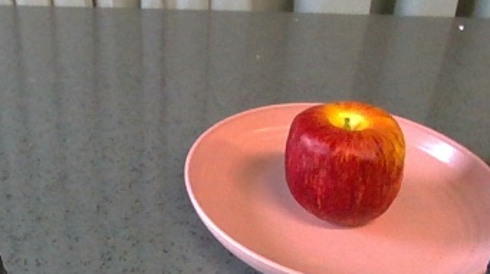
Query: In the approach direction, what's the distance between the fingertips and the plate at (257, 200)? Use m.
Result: 0.221 m
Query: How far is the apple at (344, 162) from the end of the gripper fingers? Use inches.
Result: 8.7 in
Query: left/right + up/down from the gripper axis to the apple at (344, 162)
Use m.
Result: 0.077 m to the right / 0.098 m down
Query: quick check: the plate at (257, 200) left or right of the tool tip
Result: Right
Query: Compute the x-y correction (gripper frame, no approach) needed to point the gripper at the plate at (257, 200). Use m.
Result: 0.038 m to the right / 0.151 m down
